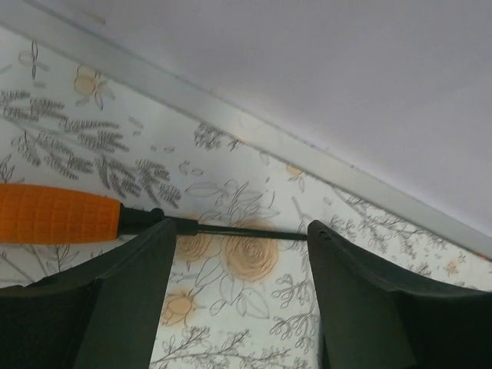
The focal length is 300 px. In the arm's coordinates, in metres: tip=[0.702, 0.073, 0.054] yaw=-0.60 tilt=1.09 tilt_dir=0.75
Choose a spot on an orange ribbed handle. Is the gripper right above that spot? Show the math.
Orange ribbed handle: at (38, 214)
Where the gripper would land: (217, 228)
Error right in the picture ≈ -0.089 m
Error up in the picture ≈ 0.004 m
Picture right, in the arm's axes = (cos(yaw), sin(yaw)) = (cos(-0.60), sin(-0.60)) = (0.825, -0.565)
Picture up, in the arm's axes = (-sin(yaw), cos(yaw)) = (0.565, 0.825)
Move = error right × picture right + error up × picture up = -0.089 × (0.825, -0.565) + 0.004 × (0.565, 0.825) = (-0.071, 0.054) m
Target = tip + move = (0.702, 0.073) + (-0.071, 0.054) = (0.631, 0.127) m
Length of the move = √((-0.071)² + 0.054²) = 0.089 m
Lined up (within 0.02 m)? 0.089 ≥ 0.02, so no
